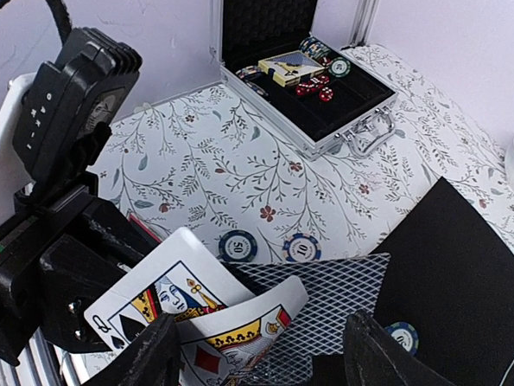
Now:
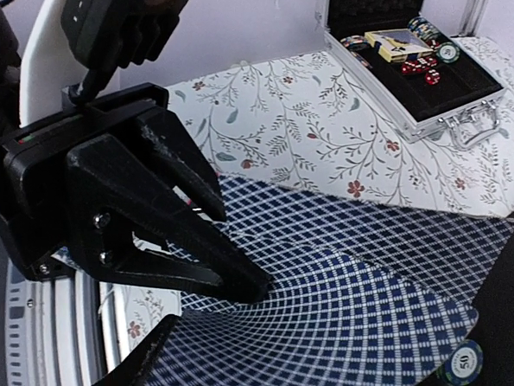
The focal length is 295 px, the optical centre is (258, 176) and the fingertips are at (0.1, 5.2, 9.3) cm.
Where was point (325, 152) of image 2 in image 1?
[234, 184]
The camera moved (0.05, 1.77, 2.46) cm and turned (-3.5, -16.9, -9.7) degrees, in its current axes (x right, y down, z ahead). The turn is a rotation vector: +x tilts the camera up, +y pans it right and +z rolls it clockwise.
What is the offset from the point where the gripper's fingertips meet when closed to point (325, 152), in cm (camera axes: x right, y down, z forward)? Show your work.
In image 1: (234, 184)
Lens distortion: small
Without the rotation = (234, 184) rotated by (3.5, 16.9, 9.7) degrees = (322, 169)
Parallax in y = 169 − 152 = 17 px
Pixels from centre = 169 − 176 = -7 px
Depth = (focal length × move down − pixels from centre × move ahead) ÷ parallax = (295 × 1.77 − (-7) × 2.46) ÷ 17 = (522.15 − (-17.22)) ÷ 17 = 539.37 ÷ 17 = 31.7 cm
Right of the camera ≈ 7.4 cm
Down from the camera ≈ -2.6 cm
Offset = (right, down, depth) − fingertips = (7.4, -2.6, 31.7) − (0.1, 5.2, 9.3) = (7.3, -7.8, 22.4) cm
Between the fingers? no
